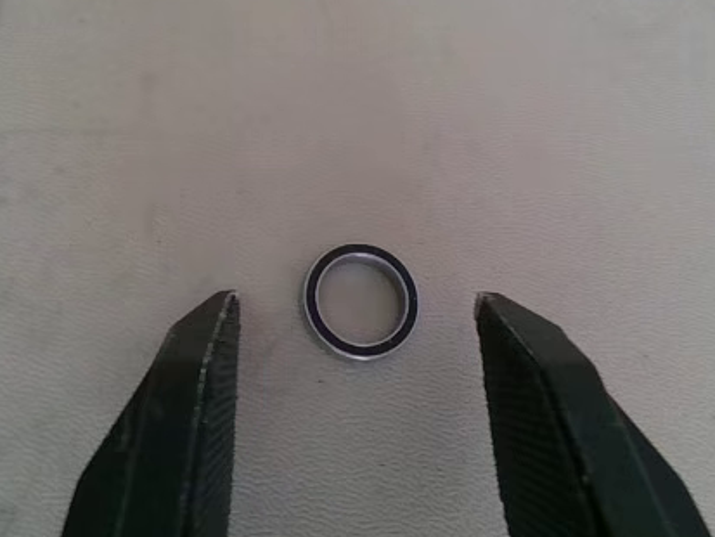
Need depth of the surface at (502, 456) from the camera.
In camera coordinates, the surface at (502, 456) has a depth of 91 mm.
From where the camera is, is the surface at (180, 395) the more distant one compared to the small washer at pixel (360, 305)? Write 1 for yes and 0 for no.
0
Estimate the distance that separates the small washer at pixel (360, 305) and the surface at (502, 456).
The segment joining the small washer at pixel (360, 305) and the surface at (502, 456) has a length of 33 mm.
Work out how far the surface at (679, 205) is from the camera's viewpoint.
The z-distance from the camera to the surface at (679, 205) is 133 mm.
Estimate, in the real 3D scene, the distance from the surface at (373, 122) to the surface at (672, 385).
The surface at (373, 122) and the surface at (672, 385) sit about 67 mm from each other.
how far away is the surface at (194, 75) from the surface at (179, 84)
The distance separating the surface at (179, 84) and the surface at (194, 75) is roughly 3 mm.
